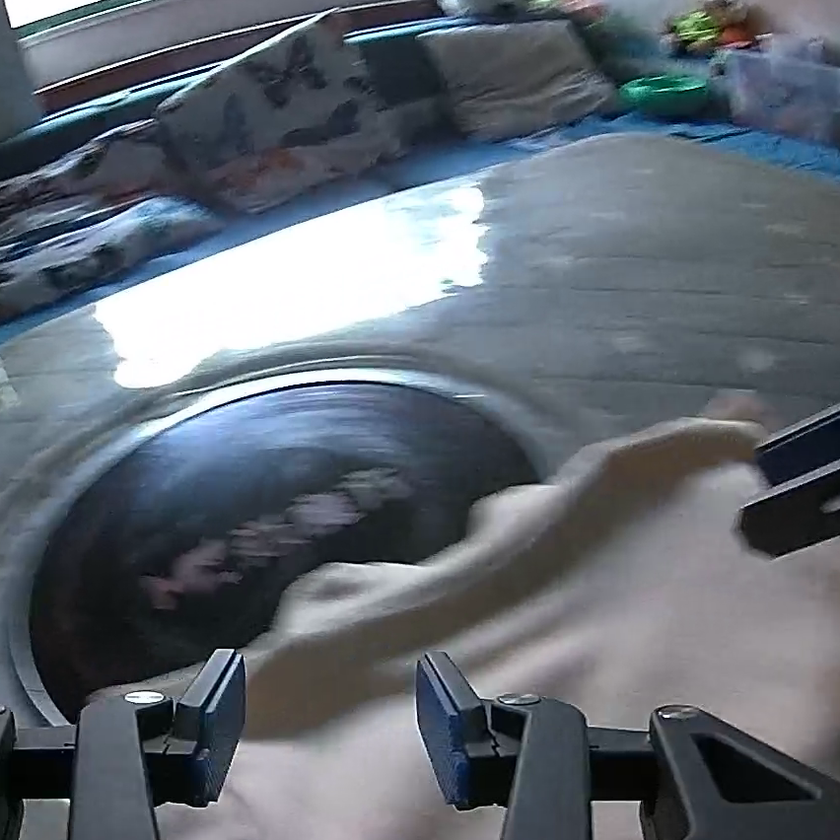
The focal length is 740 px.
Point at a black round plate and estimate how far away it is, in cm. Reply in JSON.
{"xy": [175, 555], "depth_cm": 30.6}
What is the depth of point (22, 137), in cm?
168.3
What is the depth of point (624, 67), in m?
2.13
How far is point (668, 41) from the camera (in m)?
1.94
